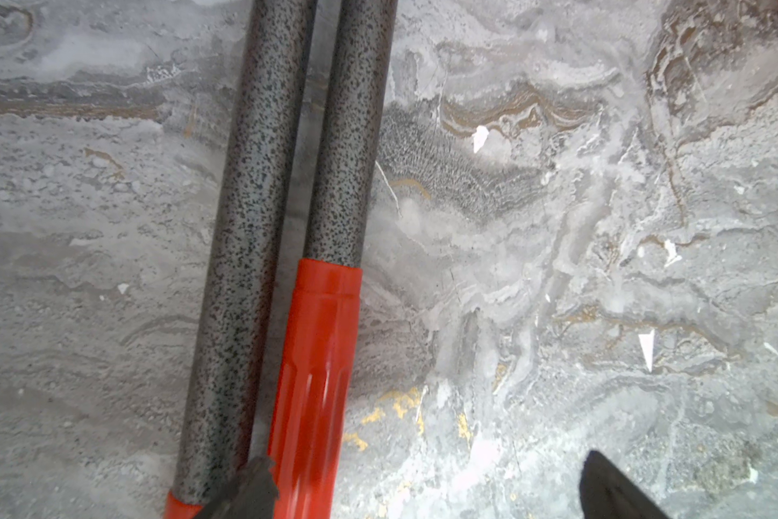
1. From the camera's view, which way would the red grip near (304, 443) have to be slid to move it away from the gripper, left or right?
Left
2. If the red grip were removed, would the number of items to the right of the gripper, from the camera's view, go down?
No
